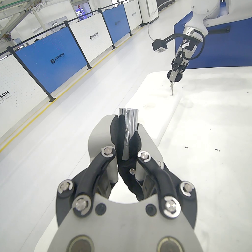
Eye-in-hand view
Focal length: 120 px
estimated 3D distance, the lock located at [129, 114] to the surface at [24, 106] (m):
3.03
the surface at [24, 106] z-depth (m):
2.32
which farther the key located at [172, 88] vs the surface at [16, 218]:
surface at [16, 218]
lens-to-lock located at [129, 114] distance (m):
0.12
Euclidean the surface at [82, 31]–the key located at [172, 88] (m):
3.72
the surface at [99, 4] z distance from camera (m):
4.50
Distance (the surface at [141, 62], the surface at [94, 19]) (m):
2.22
